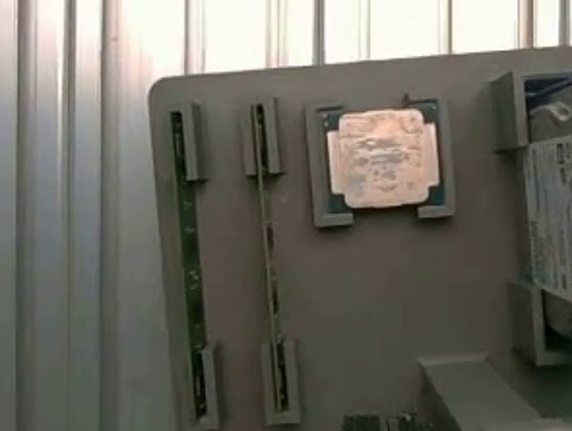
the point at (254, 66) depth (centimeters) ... 36.2
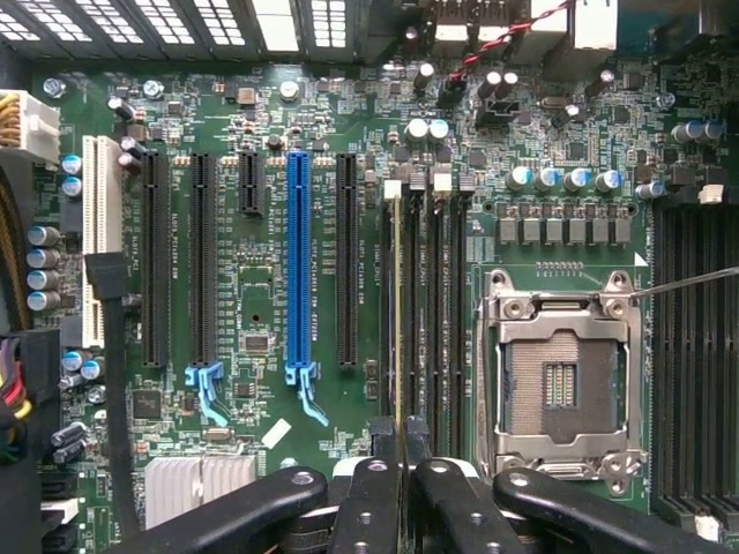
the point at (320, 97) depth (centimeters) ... 20.0
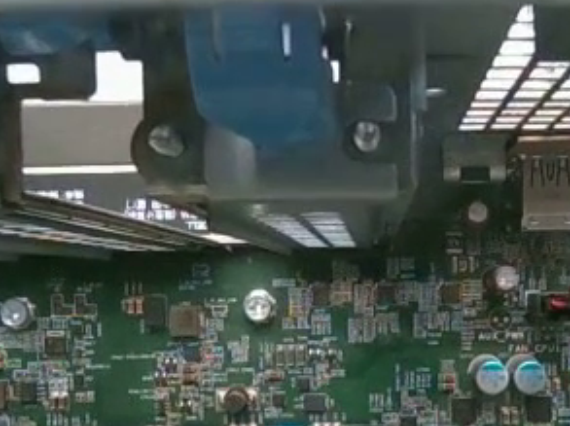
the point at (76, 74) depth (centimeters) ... 8.3
